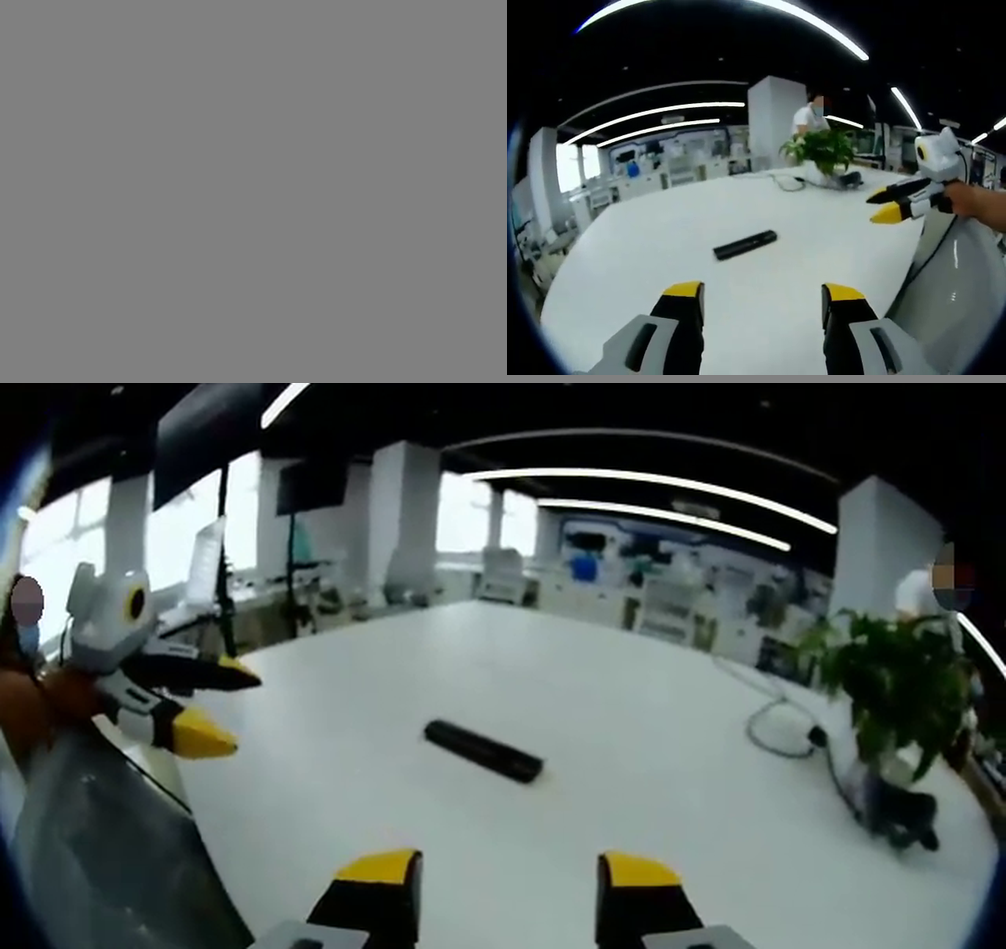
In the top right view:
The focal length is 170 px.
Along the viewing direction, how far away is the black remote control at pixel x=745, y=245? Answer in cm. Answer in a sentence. The camera is separated from the black remote control at pixel x=745, y=245 by 35.3 cm.
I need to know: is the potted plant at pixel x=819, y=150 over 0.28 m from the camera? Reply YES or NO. YES
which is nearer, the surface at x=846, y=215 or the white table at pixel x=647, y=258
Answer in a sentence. The surface at x=846, y=215 and the white table at pixel x=647, y=258 differ in depth, and the closer of them is the white table at pixel x=647, y=258.
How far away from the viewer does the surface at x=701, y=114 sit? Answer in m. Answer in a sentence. The surface at x=701, y=114 appears at a camera distance of 3.951 m.
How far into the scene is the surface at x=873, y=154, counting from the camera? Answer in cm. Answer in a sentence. From the lens, the surface at x=873, y=154 is about 158.4 cm away.
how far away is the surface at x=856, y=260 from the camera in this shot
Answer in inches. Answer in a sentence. The z-distance from the camera to the surface at x=856, y=260 is 11.2 in.
